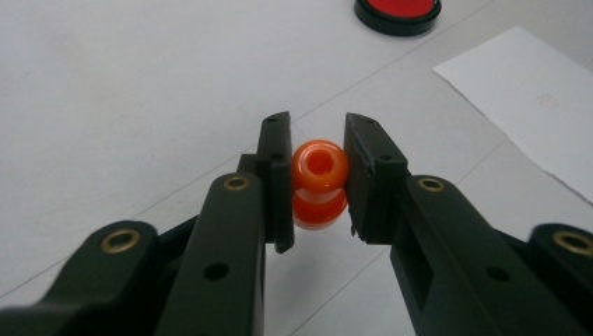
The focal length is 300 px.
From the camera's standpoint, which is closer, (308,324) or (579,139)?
(308,324)

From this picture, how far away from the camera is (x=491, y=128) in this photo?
0.641 ft

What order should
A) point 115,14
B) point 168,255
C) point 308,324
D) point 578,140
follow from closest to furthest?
1. point 168,255
2. point 308,324
3. point 578,140
4. point 115,14

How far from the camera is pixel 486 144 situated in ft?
0.618

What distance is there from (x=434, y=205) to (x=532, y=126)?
0.588 feet

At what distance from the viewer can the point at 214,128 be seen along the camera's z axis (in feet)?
0.606

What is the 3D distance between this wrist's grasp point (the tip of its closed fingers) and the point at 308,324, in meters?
0.078

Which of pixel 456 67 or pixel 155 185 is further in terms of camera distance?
pixel 456 67

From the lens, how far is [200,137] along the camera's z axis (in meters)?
0.181

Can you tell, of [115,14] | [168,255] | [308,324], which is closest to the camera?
[168,255]

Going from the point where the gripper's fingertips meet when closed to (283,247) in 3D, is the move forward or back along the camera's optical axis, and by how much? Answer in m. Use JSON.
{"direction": "back", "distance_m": 0.018}

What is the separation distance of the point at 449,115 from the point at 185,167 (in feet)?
0.554

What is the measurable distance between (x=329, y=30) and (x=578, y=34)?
0.205m

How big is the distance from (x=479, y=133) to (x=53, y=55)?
29.3cm

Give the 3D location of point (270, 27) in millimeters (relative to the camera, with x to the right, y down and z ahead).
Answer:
(-20, -110, 236)

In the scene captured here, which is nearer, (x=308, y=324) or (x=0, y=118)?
(x=308, y=324)

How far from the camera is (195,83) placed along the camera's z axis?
20.3 centimetres

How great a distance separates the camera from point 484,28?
247 millimetres

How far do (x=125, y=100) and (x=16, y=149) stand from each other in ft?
0.208

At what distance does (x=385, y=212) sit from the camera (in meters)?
0.088

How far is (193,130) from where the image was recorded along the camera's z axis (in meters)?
0.183

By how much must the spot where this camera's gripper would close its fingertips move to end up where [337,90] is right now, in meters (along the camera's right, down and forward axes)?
(0.023, -0.048, 0.098)

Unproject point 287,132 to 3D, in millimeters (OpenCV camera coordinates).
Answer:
(-3, -12, 101)

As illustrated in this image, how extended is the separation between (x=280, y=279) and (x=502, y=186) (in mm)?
137

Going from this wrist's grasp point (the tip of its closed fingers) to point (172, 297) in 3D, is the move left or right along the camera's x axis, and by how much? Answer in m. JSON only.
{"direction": "left", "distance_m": 0.025}

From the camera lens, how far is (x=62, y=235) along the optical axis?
5.79 inches

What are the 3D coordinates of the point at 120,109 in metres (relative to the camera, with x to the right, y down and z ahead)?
(-0.110, -0.037, 0.189)
